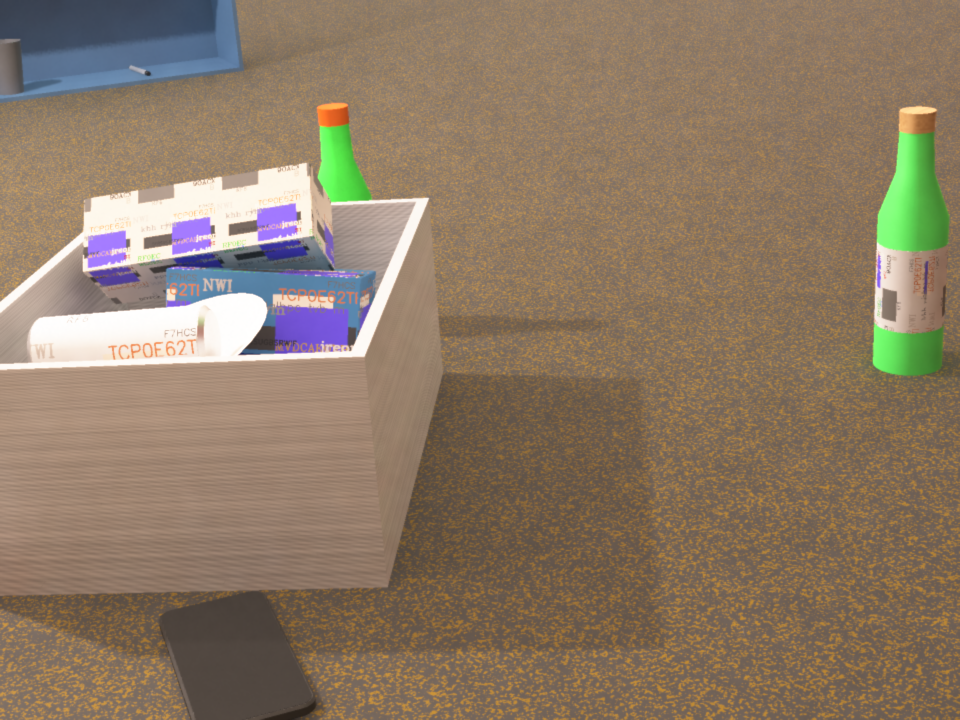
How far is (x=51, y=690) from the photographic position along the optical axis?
89.7 centimetres

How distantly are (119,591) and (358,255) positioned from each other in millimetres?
426

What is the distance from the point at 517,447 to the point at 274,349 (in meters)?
0.22

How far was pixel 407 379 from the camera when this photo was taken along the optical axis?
3.684ft

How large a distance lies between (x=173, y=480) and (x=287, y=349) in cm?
23.5

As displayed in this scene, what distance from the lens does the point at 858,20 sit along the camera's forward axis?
10.575 ft

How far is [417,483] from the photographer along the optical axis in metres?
1.14

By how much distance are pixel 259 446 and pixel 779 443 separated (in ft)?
1.45

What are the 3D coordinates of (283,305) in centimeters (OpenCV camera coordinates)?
(-16.1, -4.5, 117.9)

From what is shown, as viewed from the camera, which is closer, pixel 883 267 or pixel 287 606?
pixel 287 606

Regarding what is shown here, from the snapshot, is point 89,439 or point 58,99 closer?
point 89,439

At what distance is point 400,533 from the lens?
1058 millimetres

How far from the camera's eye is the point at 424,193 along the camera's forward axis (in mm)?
2011

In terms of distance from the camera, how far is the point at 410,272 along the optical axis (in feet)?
3.81

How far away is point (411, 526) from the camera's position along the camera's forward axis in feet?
3.52

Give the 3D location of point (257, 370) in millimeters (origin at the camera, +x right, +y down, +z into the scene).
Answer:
(-145, 7, 938)

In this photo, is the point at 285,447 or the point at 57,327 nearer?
the point at 285,447
